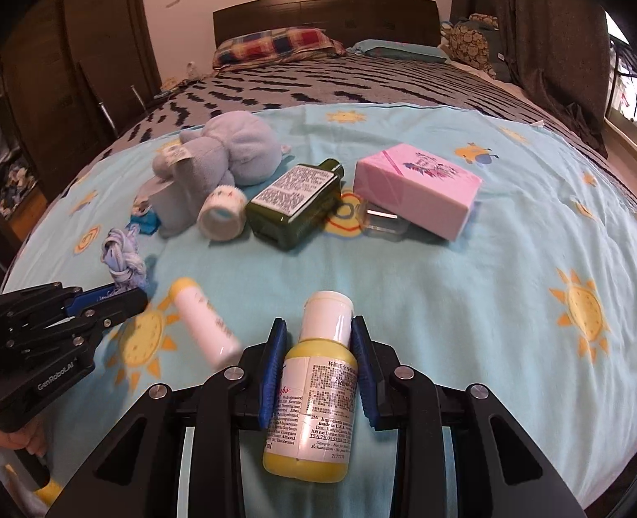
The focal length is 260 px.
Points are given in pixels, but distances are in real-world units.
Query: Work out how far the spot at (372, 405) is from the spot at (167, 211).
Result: ~20.0 centimetres
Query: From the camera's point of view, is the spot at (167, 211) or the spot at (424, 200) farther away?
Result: the spot at (167, 211)
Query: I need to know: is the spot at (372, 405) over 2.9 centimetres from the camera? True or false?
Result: true
